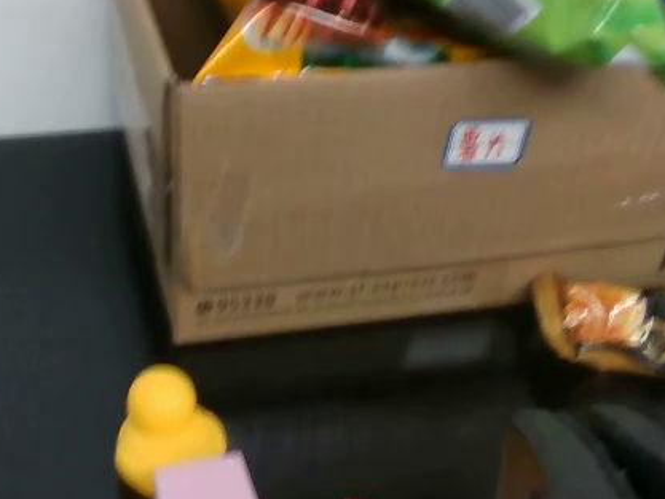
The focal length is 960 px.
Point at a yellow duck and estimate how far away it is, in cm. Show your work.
Position in the image: (165, 431)
Edges: (115, 453), (197, 403)
Span in the image = √((197 - 115)² + (453 - 403)²) = 96 px
True span ≈ 4.1 cm
Depth = focal length · true span / span in the image = 960 · 4.1 / 96 = 41.0 cm
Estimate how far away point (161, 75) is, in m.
0.394
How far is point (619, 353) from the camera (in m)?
0.469
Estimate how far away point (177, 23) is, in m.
0.570
